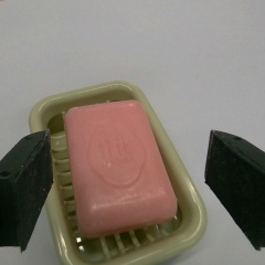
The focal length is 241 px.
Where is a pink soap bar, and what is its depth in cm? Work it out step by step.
Position in the image: (118, 166)
Edge pixels: (112, 103), (129, 229)
Span in pixels = √((129 − 112)² + (229 − 103)²) = 127 px
Real span ≈ 7.4 cm
Distance from the camera = focal length × real span / span in pixels = 241 × 7.4 / 127 = 14.0 cm
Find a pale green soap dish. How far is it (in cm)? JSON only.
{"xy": [189, 208], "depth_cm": 13.6}
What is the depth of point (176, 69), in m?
0.233
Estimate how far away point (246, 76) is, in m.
0.229
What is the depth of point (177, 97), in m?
0.214
